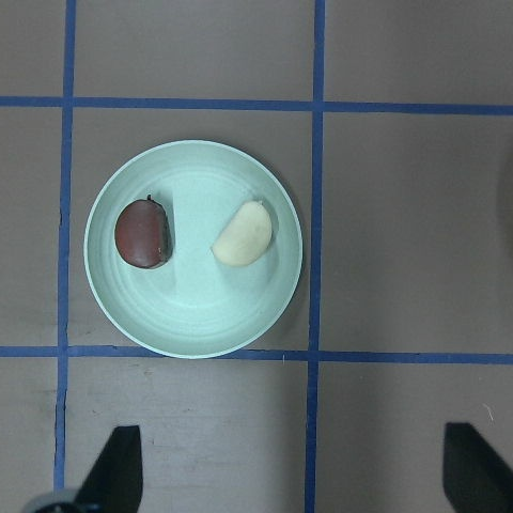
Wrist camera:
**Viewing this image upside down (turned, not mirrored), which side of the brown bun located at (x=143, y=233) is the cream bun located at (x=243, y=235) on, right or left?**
left

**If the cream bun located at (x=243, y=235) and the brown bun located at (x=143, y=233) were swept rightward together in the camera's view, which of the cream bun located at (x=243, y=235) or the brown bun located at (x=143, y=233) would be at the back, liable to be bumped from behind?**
the brown bun

